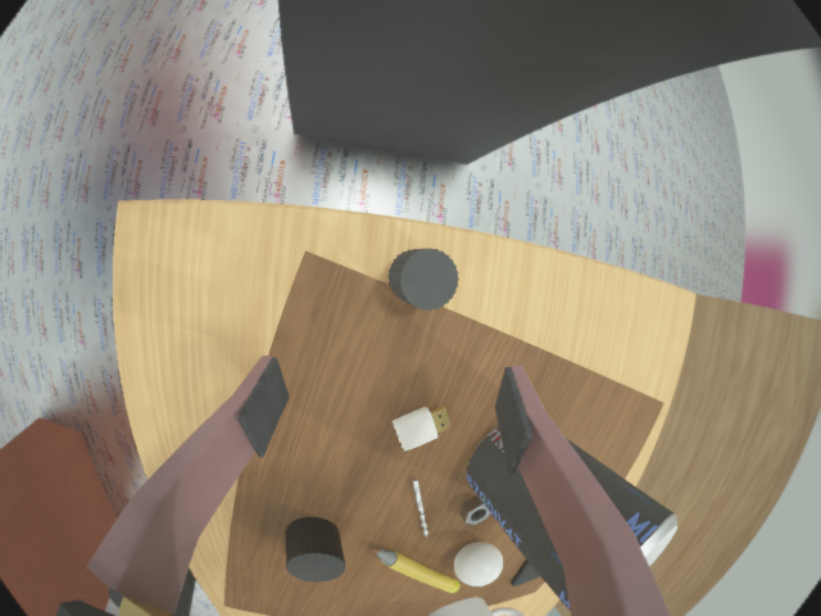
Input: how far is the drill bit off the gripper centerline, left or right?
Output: 1.4 centimeters to the right.
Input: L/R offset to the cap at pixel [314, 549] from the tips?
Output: 4.4 centimeters to the left.
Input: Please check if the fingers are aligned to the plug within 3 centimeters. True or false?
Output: False.
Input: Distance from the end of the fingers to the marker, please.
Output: 18.2 centimeters.
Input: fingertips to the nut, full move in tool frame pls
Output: 4.9 centimeters to the right, 13.0 centimeters down, 0.7 centimeters forward.
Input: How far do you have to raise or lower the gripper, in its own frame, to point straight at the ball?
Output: 17.0 centimeters down.
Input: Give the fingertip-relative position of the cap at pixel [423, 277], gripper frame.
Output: 1.2 centimeters to the right, 2.8 centimeters up, 3.4 centimeters forward.
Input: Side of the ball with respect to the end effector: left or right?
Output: Right.
